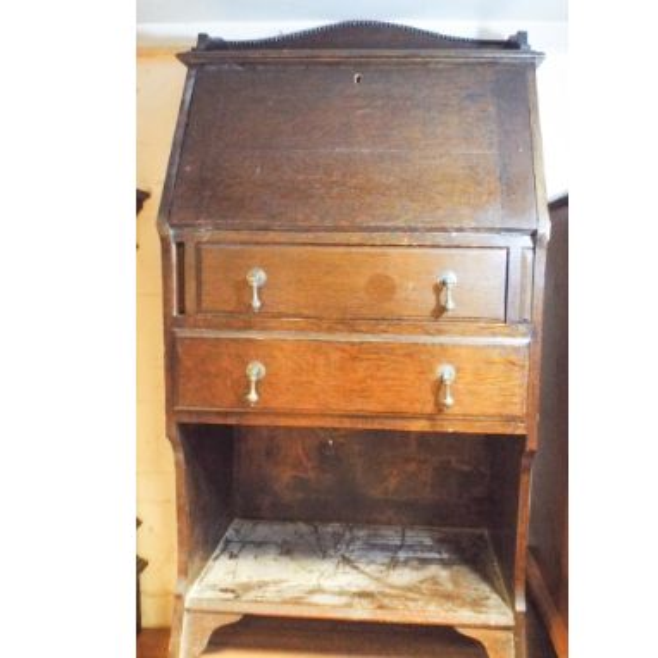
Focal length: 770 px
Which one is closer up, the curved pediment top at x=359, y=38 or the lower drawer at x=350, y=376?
the lower drawer
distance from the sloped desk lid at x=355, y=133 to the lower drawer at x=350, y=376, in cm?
47 cm
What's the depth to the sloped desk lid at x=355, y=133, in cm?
150 cm
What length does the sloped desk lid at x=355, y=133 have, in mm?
690 mm
